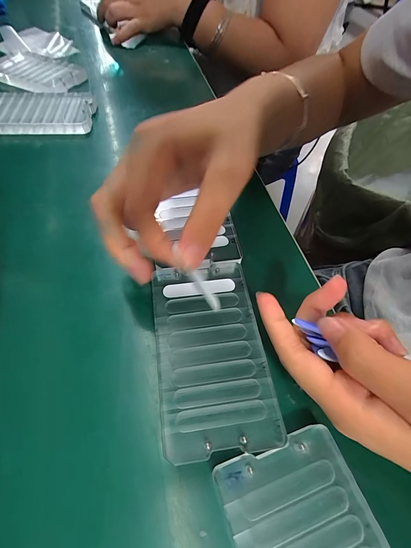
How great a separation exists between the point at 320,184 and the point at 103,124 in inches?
16.56

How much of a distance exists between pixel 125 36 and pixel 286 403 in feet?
1.820

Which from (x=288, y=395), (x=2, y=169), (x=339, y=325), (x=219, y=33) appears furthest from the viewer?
(x=219, y=33)

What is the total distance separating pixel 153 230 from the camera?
0.468 ft

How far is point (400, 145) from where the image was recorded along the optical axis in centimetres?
69.3

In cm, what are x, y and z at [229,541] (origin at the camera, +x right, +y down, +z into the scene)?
(1.2, 13.2, 12.3)

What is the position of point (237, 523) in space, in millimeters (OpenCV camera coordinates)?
(16, 124, 125)

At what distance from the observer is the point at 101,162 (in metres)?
0.278

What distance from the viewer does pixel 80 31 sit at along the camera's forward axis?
1.501 ft

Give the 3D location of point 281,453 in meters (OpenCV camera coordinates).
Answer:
(0.041, 0.097, 0.138)

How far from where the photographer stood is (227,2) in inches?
18.13

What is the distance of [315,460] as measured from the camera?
136 mm

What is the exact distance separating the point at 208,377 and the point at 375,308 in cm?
25.5

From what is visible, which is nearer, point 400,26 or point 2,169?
point 400,26

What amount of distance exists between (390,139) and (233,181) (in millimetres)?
752

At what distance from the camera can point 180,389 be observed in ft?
0.505

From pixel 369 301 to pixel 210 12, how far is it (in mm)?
488

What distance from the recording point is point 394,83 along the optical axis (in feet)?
0.845

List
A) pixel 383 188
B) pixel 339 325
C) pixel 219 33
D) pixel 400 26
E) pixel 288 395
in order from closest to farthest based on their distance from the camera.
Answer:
pixel 339 325, pixel 288 395, pixel 400 26, pixel 219 33, pixel 383 188

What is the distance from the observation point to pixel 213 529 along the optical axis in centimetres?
12.6

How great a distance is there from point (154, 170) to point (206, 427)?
14.1cm

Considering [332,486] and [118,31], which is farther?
[118,31]

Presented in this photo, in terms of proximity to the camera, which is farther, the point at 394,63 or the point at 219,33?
the point at 219,33
